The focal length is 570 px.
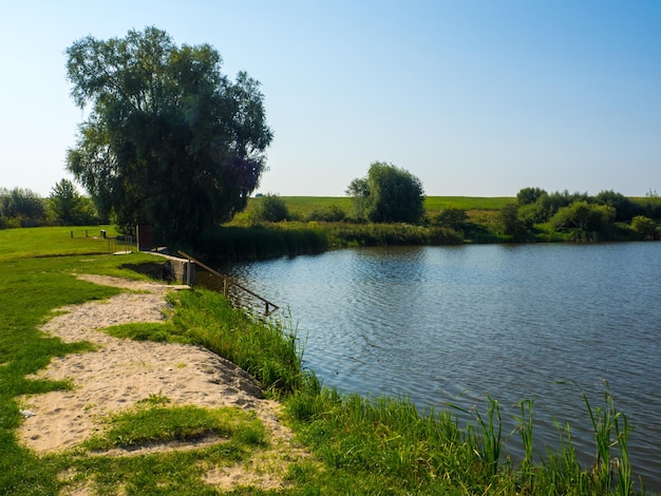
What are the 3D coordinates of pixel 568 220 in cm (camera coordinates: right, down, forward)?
(3112, -366, 7500)

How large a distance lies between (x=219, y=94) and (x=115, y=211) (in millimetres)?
12201

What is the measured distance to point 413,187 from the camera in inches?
3068

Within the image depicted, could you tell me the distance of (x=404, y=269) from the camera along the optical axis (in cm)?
3997

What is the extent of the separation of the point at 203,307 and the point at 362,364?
20.4 feet

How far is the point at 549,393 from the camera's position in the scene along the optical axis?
12.9 meters

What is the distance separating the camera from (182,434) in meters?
7.86

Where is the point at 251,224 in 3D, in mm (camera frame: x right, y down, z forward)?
(-7830, -2365, 57125)

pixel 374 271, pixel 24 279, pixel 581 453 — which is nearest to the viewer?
pixel 581 453

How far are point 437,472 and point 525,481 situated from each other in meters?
1.23

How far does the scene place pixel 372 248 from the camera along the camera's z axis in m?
60.4

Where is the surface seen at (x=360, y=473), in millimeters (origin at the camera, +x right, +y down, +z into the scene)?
(366, 2741, 6977)

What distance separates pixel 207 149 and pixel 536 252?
32828 mm

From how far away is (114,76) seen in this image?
42656 mm

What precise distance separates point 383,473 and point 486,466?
147 centimetres

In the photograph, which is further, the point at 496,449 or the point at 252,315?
the point at 252,315

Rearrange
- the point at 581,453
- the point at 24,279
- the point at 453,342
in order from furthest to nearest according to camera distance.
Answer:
the point at 24,279 → the point at 453,342 → the point at 581,453

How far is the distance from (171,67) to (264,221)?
1014 inches

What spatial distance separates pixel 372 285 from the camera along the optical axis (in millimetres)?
31453

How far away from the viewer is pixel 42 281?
21.2 meters

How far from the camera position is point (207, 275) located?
109 ft

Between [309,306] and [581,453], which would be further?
[309,306]

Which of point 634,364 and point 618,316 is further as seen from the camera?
point 618,316
